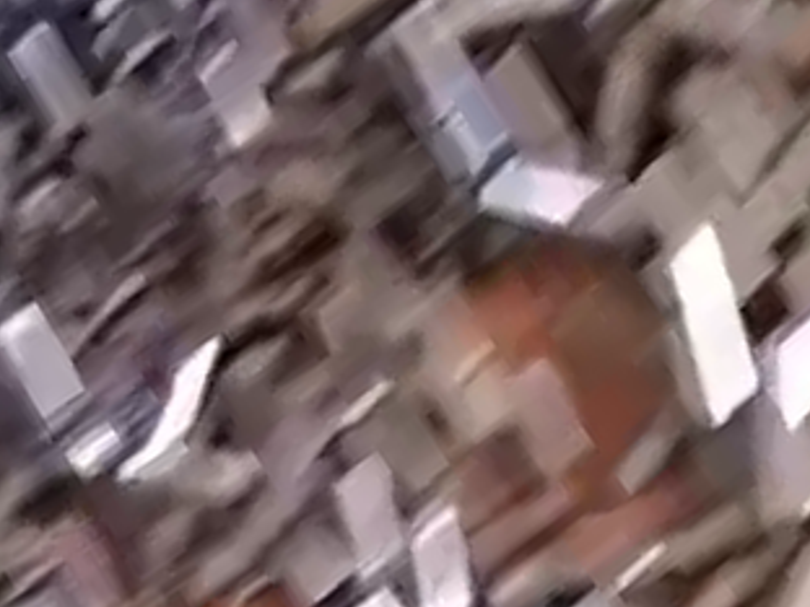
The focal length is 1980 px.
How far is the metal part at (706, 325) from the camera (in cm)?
41.7
